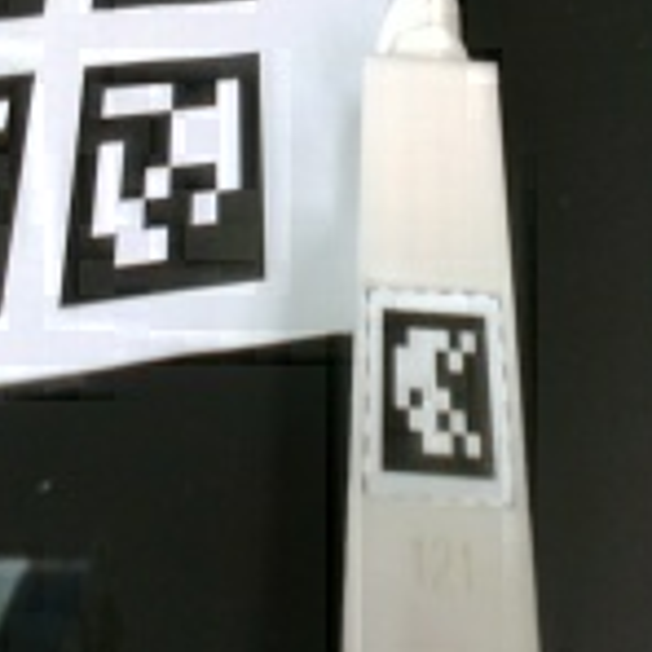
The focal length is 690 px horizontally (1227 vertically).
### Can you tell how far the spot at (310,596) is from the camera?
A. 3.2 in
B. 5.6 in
B

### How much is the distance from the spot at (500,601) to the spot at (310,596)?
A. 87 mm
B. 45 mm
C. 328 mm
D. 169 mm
B

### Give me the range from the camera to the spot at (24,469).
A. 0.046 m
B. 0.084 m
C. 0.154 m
C

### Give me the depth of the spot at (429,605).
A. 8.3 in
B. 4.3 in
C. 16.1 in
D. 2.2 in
B

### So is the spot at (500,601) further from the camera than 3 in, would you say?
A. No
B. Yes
B

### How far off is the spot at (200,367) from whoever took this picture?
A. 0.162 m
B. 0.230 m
A

